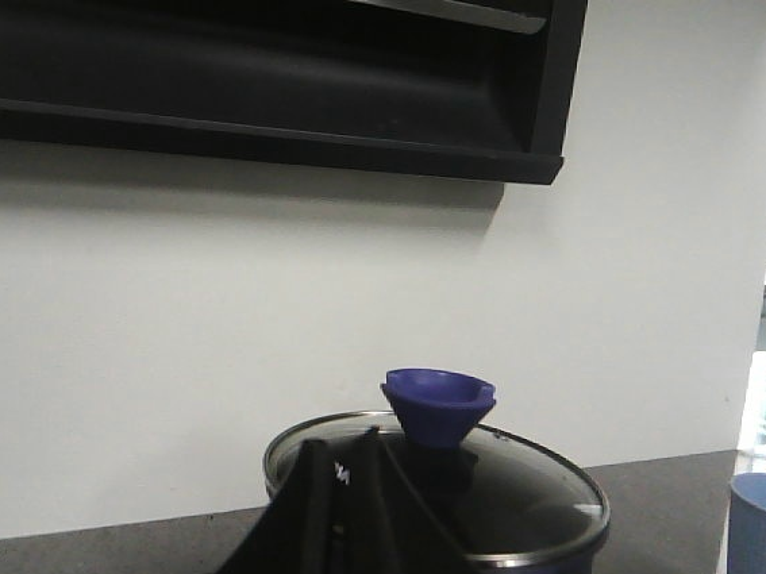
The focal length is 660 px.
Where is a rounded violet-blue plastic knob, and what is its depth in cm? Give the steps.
Pixel: (438, 404)
Endpoints: (388, 398), (481, 417)
Apparent span = sqrt((481 - 388)^2 + (417 - 398)^2) = 95 px
True span: about 4.4 cm
Distance = focal length * true span / apparent span = 660 * 4.4 / 95 = 30.6 cm
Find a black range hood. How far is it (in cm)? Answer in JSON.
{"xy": [453, 88], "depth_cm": 57.5}
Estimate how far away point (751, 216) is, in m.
0.761
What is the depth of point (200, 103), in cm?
47.4
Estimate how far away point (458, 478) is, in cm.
31.0
